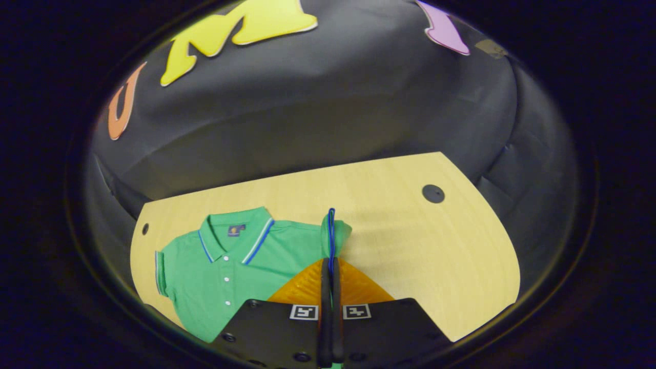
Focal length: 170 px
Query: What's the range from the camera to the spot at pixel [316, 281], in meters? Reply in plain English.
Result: From the lens, the spot at pixel [316, 281] is about 0.098 m away.
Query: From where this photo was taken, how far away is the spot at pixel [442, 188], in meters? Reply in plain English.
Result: The distance from the camera to the spot at pixel [442, 188] is 0.309 m.
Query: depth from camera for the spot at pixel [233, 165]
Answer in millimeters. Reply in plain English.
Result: The spot at pixel [233, 165] has a depth from the camera of 346 mm.
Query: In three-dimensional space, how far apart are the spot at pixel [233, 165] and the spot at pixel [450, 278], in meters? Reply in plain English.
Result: From the spot at pixel [233, 165] to the spot at pixel [450, 278] it is 0.507 m.
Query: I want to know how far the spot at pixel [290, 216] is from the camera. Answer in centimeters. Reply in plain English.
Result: The spot at pixel [290, 216] is at a depth of 29.6 cm.
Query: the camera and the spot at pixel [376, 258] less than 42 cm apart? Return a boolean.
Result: true
